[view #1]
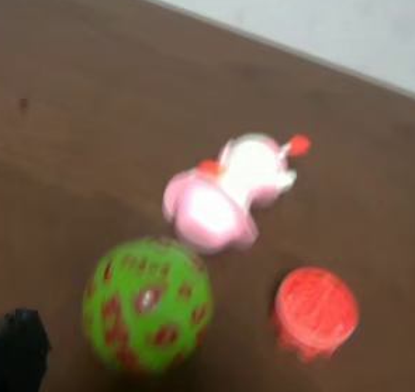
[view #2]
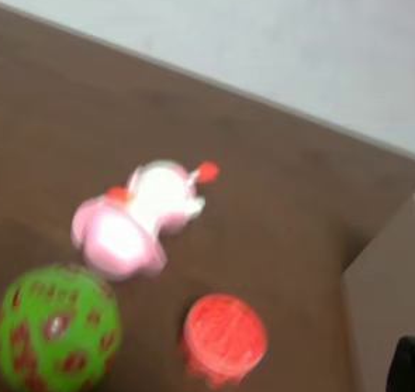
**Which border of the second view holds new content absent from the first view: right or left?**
Right

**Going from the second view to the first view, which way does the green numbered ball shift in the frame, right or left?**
Right

